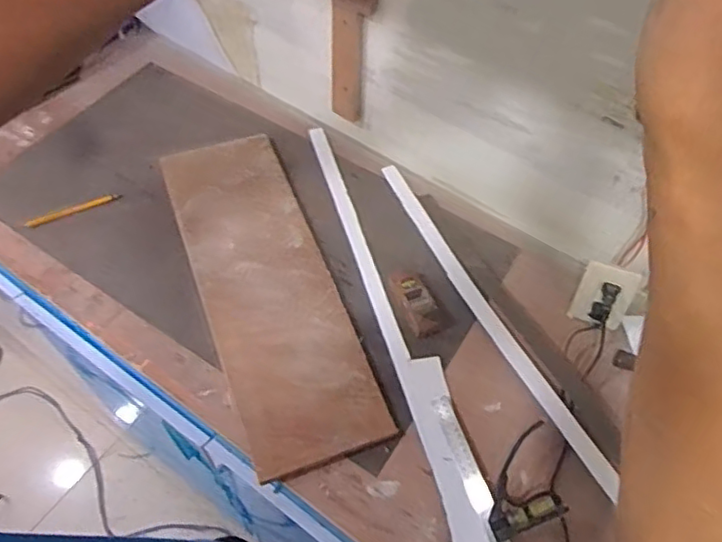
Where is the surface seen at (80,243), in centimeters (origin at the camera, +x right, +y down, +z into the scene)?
(-46.8, -4.6, 100.3)

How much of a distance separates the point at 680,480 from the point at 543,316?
2.457 feet

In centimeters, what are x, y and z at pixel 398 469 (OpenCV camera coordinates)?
(5.0, 26.6, 80.5)

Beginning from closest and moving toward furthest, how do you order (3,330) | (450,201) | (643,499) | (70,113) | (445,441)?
(643,499) < (445,441) < (450,201) < (70,113) < (3,330)

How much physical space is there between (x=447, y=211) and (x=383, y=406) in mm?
389

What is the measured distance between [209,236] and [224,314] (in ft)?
0.54

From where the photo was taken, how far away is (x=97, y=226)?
1.02m

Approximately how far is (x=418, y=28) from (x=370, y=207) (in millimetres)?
310

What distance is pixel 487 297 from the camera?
3.140 ft

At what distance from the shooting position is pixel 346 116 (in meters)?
1.08

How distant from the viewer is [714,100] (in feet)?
0.62

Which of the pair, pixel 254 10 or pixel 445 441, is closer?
pixel 445 441

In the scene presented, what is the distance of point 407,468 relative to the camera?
2.640 ft

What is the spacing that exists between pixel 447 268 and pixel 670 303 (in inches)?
29.94

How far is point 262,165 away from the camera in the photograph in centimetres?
108.1

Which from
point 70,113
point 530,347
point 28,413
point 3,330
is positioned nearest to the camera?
point 530,347

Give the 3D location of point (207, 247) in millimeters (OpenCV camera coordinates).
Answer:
(-252, -39, 989)

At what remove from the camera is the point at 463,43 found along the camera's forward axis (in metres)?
0.88

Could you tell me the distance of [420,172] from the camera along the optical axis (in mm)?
1115

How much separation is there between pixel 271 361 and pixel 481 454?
31.8 cm

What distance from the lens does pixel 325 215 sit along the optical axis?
1.03m

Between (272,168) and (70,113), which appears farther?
(70,113)
